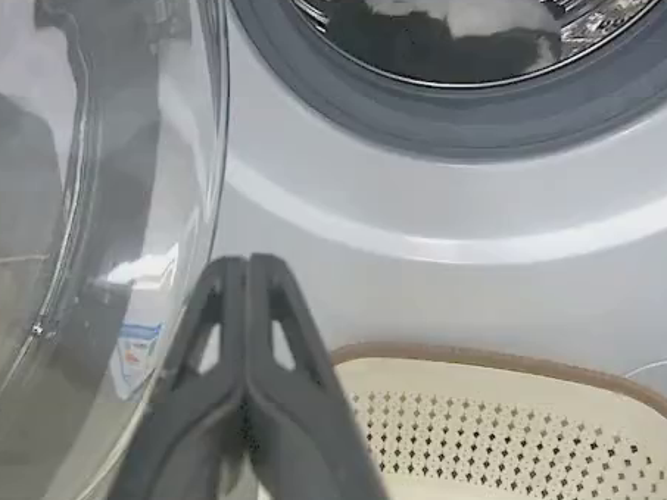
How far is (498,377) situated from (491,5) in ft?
1.032

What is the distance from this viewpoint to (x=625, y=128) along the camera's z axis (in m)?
0.502

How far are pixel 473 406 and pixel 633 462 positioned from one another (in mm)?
126

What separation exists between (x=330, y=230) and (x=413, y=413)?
19.0cm

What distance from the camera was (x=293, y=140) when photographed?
1.701 ft

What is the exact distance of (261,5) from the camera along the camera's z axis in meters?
0.454

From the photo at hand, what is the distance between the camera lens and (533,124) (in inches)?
19.82

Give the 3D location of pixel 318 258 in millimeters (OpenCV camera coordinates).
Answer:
(-13, 7, 560)

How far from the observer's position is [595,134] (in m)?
0.505

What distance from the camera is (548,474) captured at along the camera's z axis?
25.24 inches

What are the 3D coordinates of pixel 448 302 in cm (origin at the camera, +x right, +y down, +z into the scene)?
(8.8, 4.1, 58.1)

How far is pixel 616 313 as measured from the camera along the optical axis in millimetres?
578

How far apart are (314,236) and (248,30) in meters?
0.162

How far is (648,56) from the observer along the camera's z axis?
0.482m

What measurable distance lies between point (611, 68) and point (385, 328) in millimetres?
258

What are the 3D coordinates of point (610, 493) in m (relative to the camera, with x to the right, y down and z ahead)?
(0.223, 0.199, 0.618)

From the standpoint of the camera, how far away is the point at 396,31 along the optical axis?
1.986ft
